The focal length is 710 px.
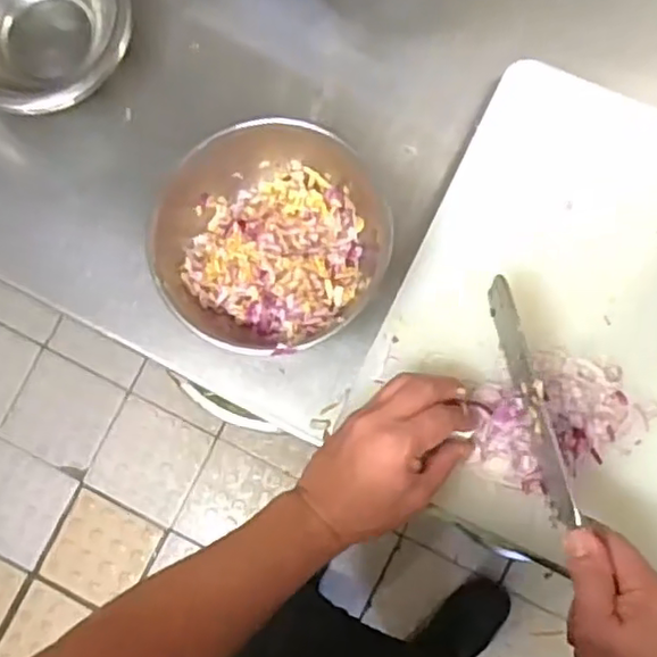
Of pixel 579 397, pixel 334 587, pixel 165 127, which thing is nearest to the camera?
pixel 579 397

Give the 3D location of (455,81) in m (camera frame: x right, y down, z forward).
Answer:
(0.106, -0.205, 0.613)

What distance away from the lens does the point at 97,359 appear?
4.579 ft

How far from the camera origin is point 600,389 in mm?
519

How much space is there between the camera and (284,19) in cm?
63.0

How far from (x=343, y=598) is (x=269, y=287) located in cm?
92.3

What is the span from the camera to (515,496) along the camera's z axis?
1.685ft

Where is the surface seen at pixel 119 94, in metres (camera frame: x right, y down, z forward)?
(-0.173, -0.193, 0.613)

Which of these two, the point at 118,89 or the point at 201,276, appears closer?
the point at 201,276

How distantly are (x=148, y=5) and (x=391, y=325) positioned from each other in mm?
345

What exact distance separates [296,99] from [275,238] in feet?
0.447

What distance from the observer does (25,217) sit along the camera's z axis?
64.5 cm

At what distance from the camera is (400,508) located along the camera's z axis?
45.7cm

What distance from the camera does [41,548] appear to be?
1.338 metres

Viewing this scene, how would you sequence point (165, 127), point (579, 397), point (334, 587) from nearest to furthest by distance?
1. point (579, 397)
2. point (165, 127)
3. point (334, 587)

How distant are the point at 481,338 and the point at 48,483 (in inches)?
42.70

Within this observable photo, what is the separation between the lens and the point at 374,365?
0.543 metres

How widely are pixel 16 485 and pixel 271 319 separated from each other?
3.386 ft

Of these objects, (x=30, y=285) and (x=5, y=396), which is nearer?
(x=30, y=285)

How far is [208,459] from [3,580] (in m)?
0.466

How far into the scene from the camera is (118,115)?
2.015ft

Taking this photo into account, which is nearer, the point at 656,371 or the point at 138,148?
the point at 656,371

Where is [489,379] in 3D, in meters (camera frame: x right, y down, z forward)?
(0.120, 0.038, 0.527)
